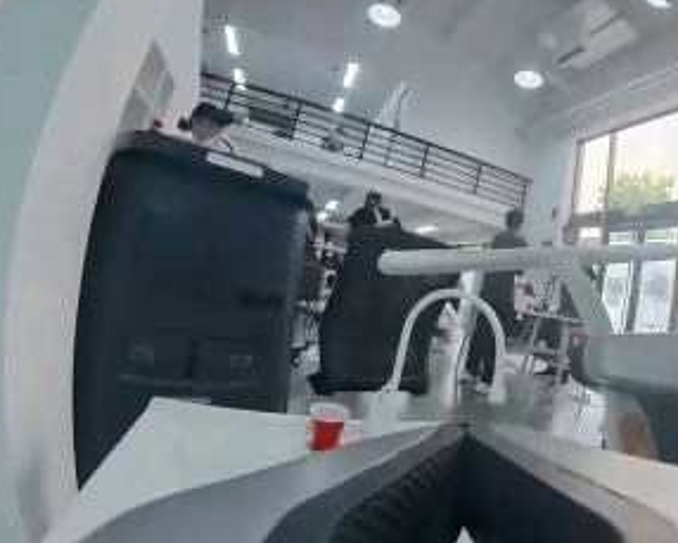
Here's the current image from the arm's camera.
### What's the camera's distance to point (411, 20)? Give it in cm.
514.0 cm

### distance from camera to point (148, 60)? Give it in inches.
76.0 in

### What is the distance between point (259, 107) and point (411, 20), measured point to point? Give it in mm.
2932 mm

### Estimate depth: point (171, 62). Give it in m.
2.325 m

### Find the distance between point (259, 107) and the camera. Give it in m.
5.835 m

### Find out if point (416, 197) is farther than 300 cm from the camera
yep

